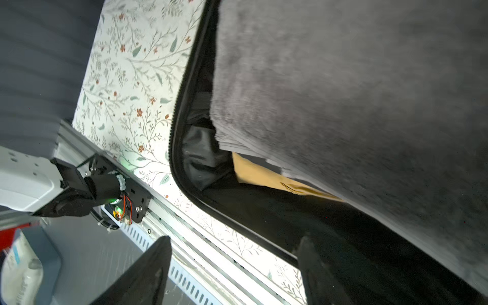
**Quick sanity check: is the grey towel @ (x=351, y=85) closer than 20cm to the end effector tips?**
Yes

